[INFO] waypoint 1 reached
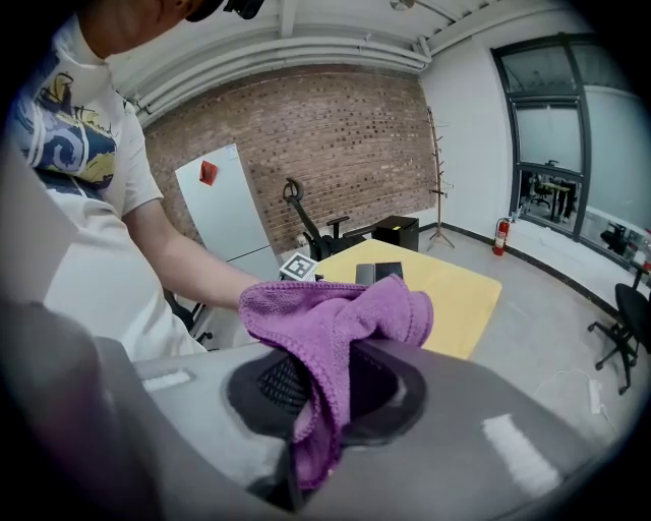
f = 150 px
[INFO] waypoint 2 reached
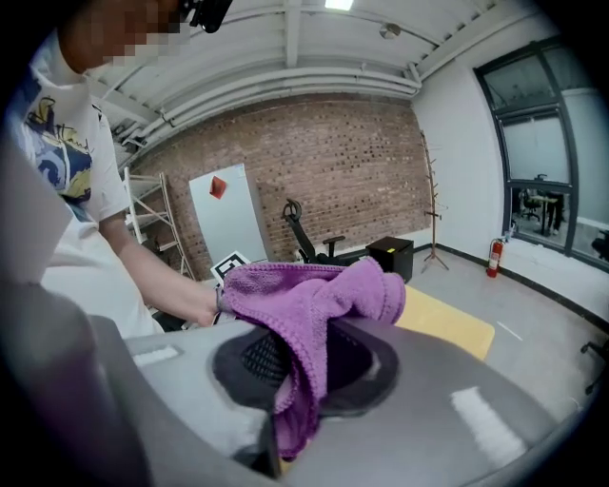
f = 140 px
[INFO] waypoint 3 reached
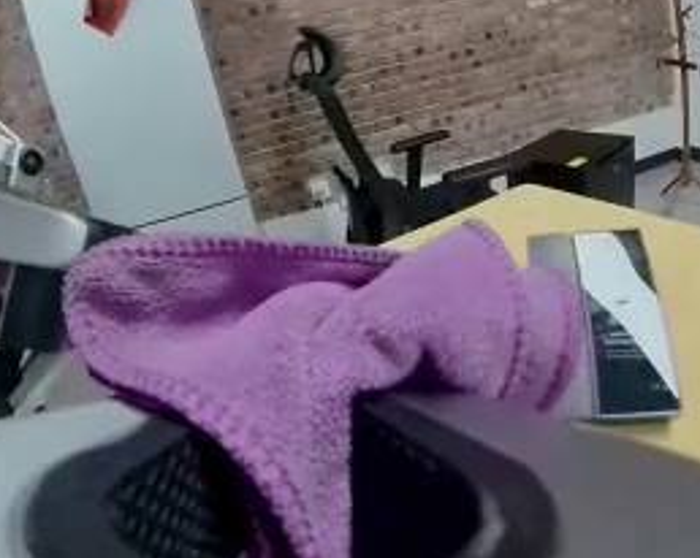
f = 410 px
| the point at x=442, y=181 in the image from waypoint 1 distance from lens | 1.87 m |
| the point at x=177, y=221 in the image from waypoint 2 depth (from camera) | 1.52 m |
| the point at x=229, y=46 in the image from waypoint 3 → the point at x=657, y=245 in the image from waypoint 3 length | 1.61 m |
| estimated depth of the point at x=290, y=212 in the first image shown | 1.67 m |
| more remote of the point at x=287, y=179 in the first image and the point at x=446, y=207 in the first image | the point at x=446, y=207 in the first image |
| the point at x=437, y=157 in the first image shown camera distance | 1.27 m |
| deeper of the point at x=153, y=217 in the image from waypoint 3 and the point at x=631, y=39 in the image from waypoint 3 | the point at x=631, y=39 in the image from waypoint 3 |
